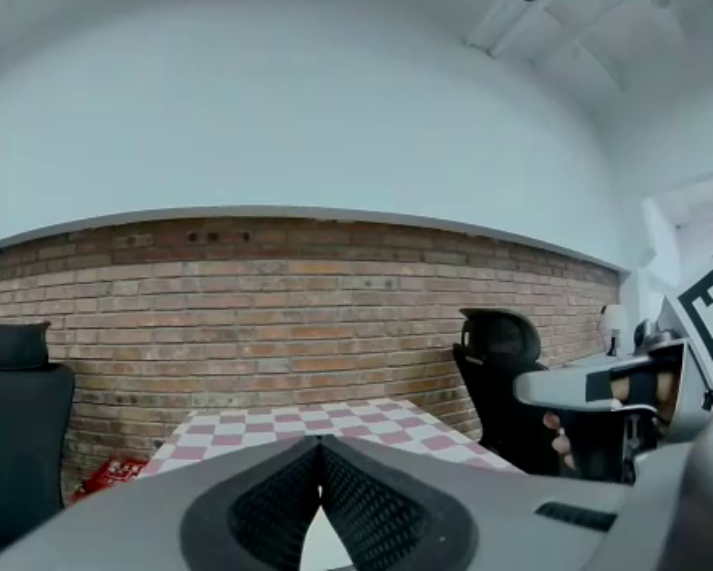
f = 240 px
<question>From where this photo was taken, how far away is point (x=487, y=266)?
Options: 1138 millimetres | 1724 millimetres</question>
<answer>1138 millimetres</answer>
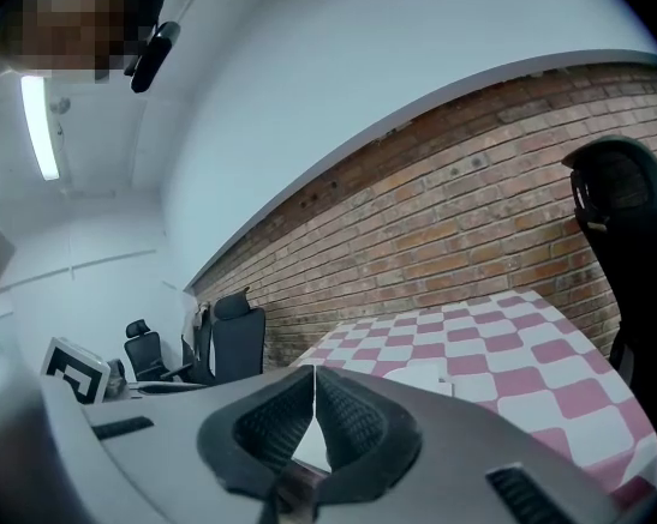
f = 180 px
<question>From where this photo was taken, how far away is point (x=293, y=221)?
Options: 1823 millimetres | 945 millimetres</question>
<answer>945 millimetres</answer>
